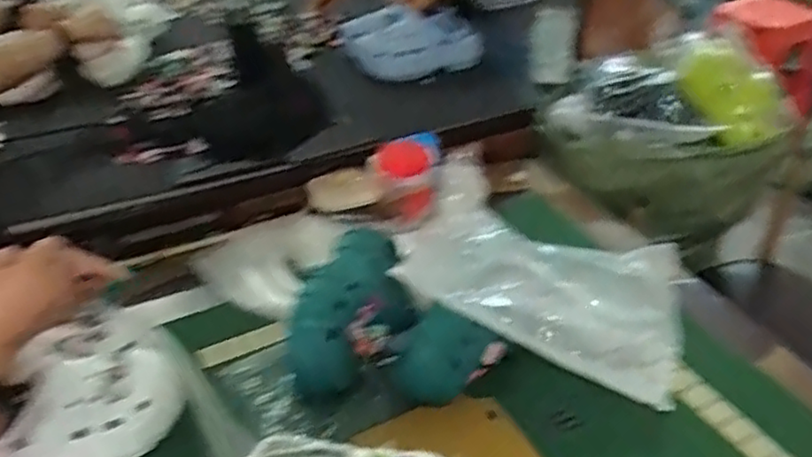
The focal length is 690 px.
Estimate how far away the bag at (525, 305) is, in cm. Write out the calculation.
Endpoints: (387, 271), (674, 402)
Actual size ≈ 44.0 cm
Size in pixels = √((674 − 387)² + (402 − 271)²) = 315 px
Distance from the camera = focal length × actual size ÷ size in pixels = 690 × 44.0 ÷ 315 = 96.4 cm
